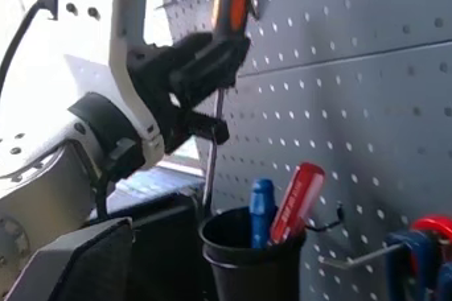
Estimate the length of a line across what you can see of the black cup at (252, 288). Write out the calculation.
Physical size ≈ 6.5 cm
Edges: (217, 288), (299, 288)
Size in the image = 299 - 217 = 82 px
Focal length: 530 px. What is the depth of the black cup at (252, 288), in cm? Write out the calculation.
Distance = focal length · physical size / size in the image = 530 · 6.5 / 82 = 42.0 cm
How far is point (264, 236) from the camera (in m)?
0.410
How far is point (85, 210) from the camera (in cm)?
26.8
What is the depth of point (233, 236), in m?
0.434
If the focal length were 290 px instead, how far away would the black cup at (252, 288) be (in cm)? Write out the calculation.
Distance = focal length · physical size / size in the image = 290 · 6.5 / 82 = 23.0 cm
